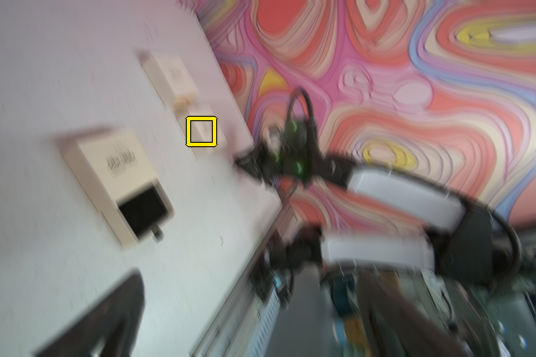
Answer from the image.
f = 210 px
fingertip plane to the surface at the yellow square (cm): 36.5
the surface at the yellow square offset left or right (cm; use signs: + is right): -9.5
